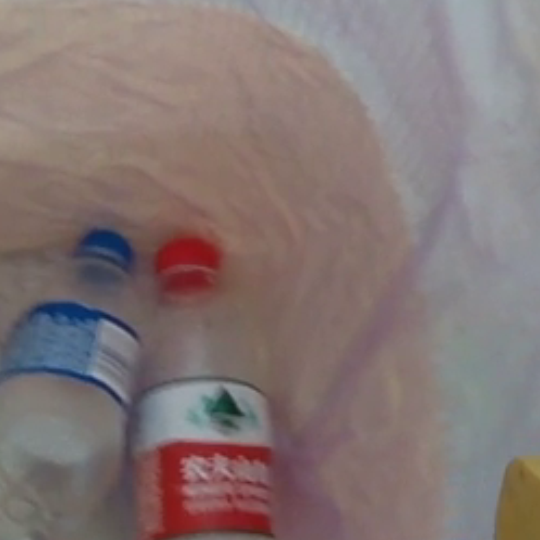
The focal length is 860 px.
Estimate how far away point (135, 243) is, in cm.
43.9
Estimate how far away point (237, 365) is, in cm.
38.0
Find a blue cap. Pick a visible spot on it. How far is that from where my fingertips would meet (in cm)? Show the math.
Where the fingertips would meet: at (209, 505), depth ≈ 9.3 cm
Blue cap: at (103, 246), depth ≈ 43.0 cm
Forward = object depth - fingertip depth = 43.0 - 9.3 = 33.7 cm
Right of the fingertips ≈ -4.7 cm
Down from the fingertips ≈ -0.5 cm
Total distance = √(forward² + right² + down²) = √(33.7² + (-4.7)² + (-0.5)²) = 34.0 cm
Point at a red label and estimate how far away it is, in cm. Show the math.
Position in the image: (194, 489)
Edge pixels: (138, 496), (270, 491)
Apparent span = √((270 - 138)² + (496 - 491)²) = 132 px
Physical span ≈ 5.3 cm
Distance = focal length · physical span / apparent span = 860 · 5.3 / 132 = 34.5 cm
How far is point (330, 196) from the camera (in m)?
0.318
